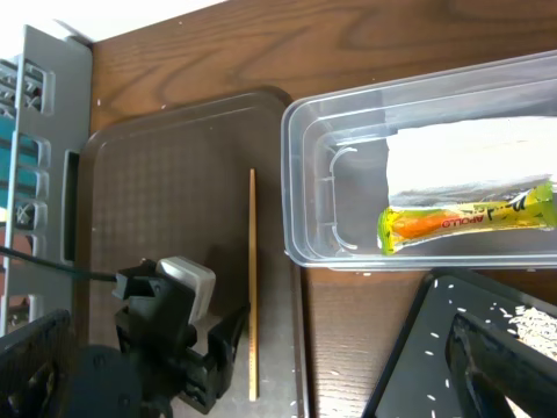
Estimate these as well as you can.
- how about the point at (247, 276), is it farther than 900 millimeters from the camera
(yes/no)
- no
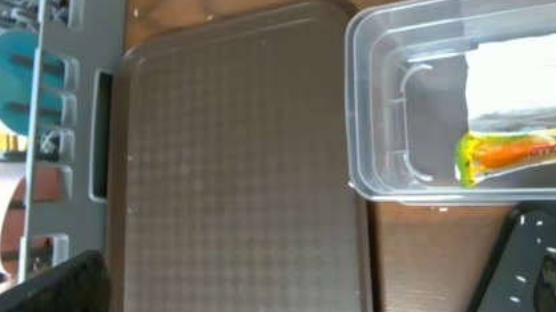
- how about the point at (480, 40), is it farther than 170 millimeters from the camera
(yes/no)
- yes
